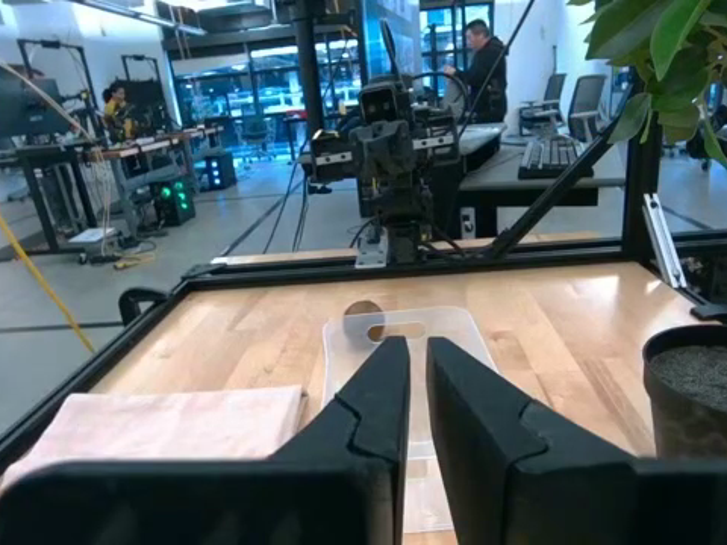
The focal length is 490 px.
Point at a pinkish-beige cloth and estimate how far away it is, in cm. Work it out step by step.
Pixel: (230, 424)
Opposite edges: (40, 439), (299, 411)
Apparent size = sqrt((299 - 40)^2 + (439 - 411)^2) = 261 px
Real size ≈ 22.5 cm
Distance from the camera = focal length * real size / apparent size = 490 * 22.5 / 261 = 42.2 cm
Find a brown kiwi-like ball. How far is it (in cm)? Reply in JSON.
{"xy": [362, 308], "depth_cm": 58.9}
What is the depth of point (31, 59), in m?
3.860
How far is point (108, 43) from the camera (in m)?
4.606
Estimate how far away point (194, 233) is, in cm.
412.4
